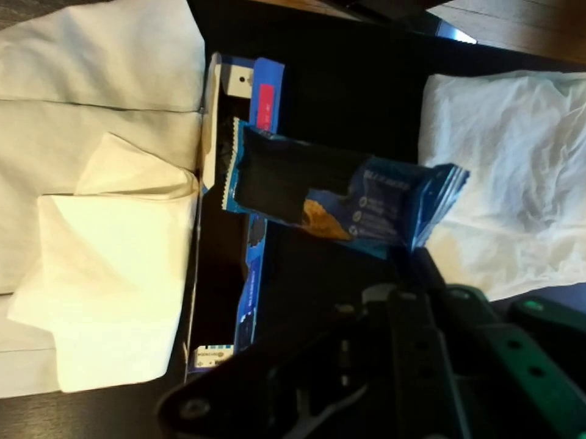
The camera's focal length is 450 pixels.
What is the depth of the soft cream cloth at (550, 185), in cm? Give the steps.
True span ≈ 24.5 cm
Edge pixels: (550, 72), (550, 285)
Span in pixels = 285 − 72 = 213 px
Distance from the camera = focal length × true span / span in pixels = 450 × 24.5 / 213 = 51.8 cm
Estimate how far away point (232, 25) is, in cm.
37.9
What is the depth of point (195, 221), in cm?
36.8
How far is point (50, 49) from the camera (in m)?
0.318
